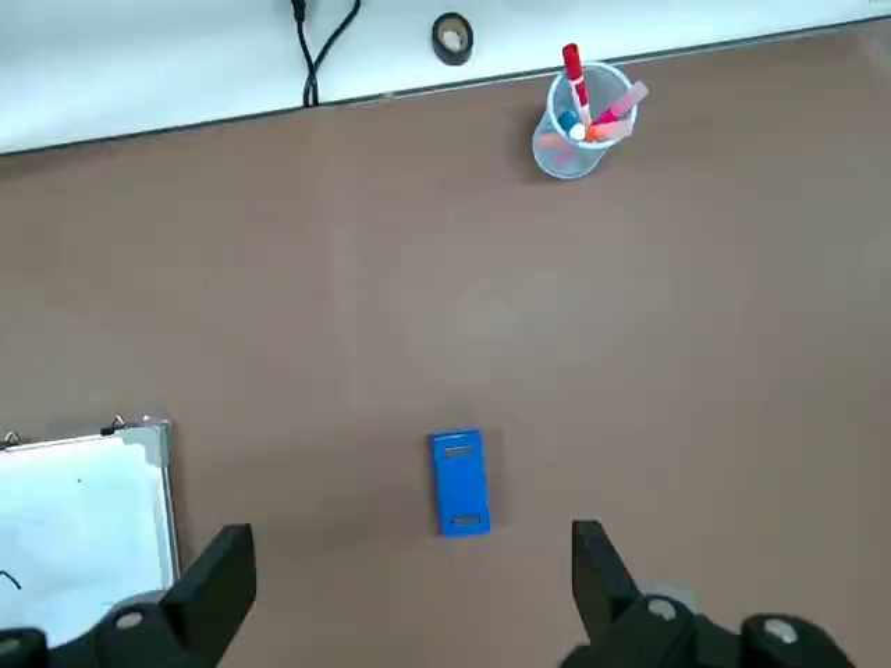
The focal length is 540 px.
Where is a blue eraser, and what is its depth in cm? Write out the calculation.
Pixel: (460, 462)
Edge pixels: (455, 431), (466, 535)
Size in the image = sqrt((466 - 455)^2 + (535 - 431)^2) = 105 px
True size: about 11.0 cm
Depth = focal length * true size / size in the image = 540 * 11.0 / 105 = 56.6 cm
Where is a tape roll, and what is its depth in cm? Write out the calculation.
Pixel: (453, 34)
Edge pixels: (432, 38), (472, 38)
Size in the image = 472 - 432 = 40 px
True size: about 4.7 cm
Depth = focal length * true size / size in the image = 540 * 4.7 / 40 = 63.5 cm
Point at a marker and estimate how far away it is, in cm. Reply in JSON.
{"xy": [571, 52], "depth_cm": 50.7}
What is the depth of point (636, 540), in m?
0.596
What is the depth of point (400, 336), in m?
0.608
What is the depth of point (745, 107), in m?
0.629
